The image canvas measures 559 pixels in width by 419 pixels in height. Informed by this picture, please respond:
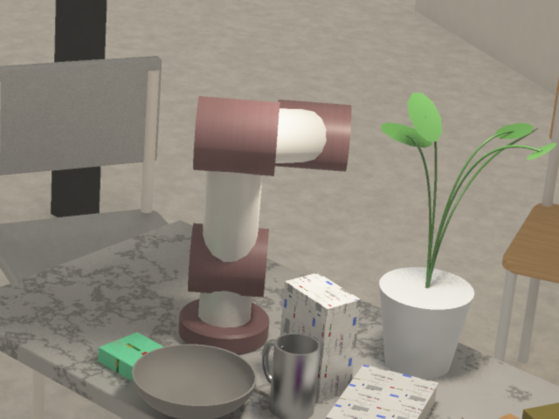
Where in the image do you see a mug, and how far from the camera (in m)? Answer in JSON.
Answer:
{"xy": [292, 375], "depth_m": 2.353}

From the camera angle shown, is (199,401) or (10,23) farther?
(10,23)

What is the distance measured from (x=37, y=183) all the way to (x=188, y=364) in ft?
9.388

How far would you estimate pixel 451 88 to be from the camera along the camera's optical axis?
6.430 metres

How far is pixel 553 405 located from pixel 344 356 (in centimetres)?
31.5

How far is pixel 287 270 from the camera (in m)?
2.851

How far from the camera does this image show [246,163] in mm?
2357

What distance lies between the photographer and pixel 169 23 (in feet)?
22.767

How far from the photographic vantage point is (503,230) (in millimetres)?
5183

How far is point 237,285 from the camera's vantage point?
99.20 inches

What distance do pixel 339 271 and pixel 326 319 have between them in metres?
2.432

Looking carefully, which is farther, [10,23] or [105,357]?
[10,23]

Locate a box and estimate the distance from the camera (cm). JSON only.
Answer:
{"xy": [325, 324], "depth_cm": 238.3}

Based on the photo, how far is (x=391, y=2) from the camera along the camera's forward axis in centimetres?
750.4

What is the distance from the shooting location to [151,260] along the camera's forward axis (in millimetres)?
2844

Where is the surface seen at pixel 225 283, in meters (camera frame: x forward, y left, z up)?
(2.518, 0.083, -0.114)

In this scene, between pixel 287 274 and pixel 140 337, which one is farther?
pixel 287 274

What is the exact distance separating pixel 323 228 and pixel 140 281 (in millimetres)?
2352

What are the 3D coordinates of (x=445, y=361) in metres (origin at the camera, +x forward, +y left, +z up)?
(2.526, -0.257, -0.236)
